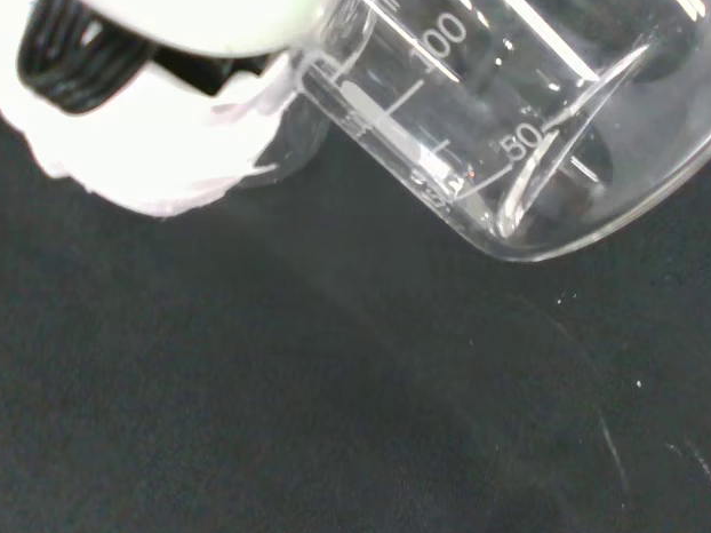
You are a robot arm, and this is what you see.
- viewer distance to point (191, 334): 23.4 cm
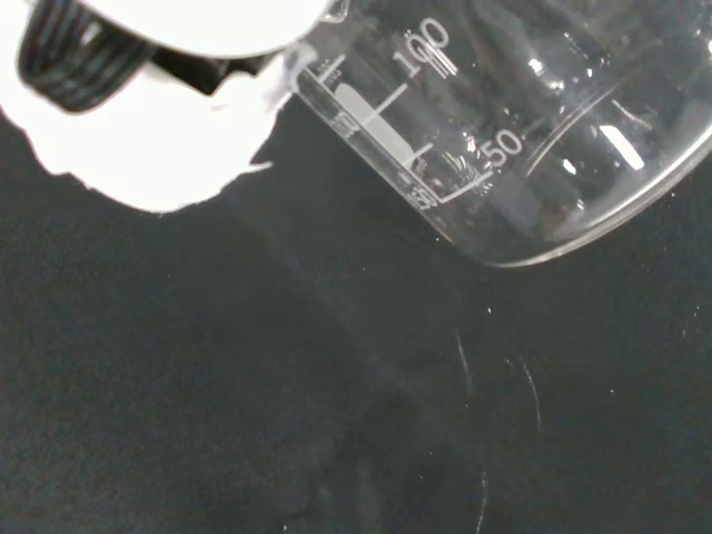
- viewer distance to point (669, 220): 33.4 cm
